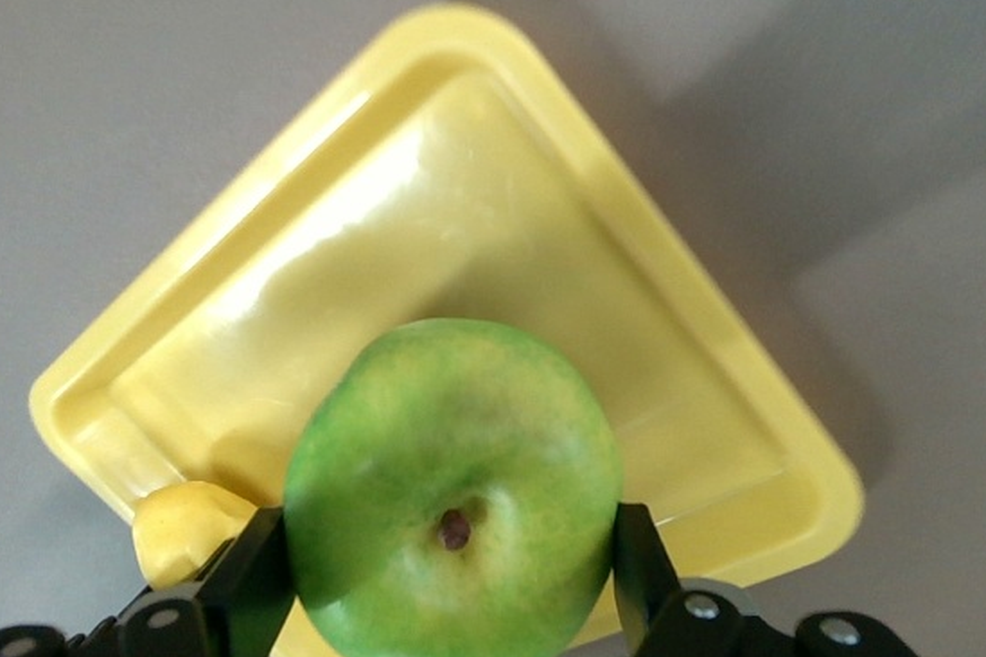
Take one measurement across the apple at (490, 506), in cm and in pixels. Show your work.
Physical size ≈ 6.7 cm
Opposite edges: (286, 477), (611, 524)
Size in pixels = √((611 - 286)² + (524 - 477)²) = 328 px
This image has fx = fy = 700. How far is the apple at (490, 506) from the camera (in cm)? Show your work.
Depth = focal length · physical size / size in pixels = 700 · 6.7 / 328 = 14.3 cm
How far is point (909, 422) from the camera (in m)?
0.276
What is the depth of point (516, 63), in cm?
22.1
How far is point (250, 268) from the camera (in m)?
0.313
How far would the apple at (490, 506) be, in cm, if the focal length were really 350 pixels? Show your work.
Depth = focal length · physical size / size in pixels = 350 · 6.7 / 328 = 7.1 cm
